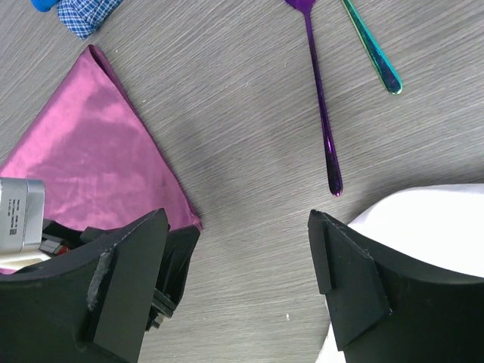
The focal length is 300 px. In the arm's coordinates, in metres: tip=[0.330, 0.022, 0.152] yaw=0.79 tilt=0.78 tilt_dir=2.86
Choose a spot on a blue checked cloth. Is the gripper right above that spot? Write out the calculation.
Blue checked cloth: pixel (83, 15)
Where the gripper would land: (305, 173)
Offset right in the picture ~ -0.231 m
Offset up in the picture ~ 0.154 m
Picture right, in the arm's axes = (cos(yaw), sin(yaw)) = (cos(0.79), sin(0.79)) = (0.704, 0.710)
Picture up, in the arm's axes = (-sin(yaw), cos(yaw)) = (-0.710, 0.704)
Move = offset right * picture right + offset up * picture up = -0.231 * (0.704, 0.710) + 0.154 * (-0.710, 0.704) = (-0.272, -0.056) m
Goal = tip + move = (0.330, 0.022) + (-0.272, -0.056) = (0.058, -0.034) m
Length of the move = sqrt((-0.272)**2 + (-0.056)**2) = 0.278 m
Lined up (within 0.02 m)? 0.278 >= 0.02, so no
